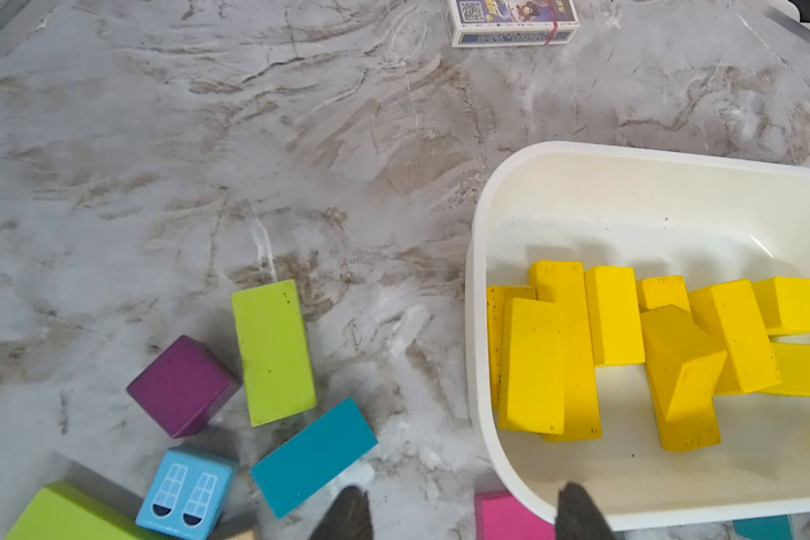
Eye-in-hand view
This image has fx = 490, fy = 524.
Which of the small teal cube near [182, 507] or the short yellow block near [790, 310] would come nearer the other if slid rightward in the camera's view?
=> The small teal cube.
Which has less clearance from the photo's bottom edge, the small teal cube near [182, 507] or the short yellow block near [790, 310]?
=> The small teal cube.
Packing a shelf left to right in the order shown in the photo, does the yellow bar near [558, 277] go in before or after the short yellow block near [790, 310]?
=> Before.
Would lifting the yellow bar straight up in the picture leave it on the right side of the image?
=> Yes.
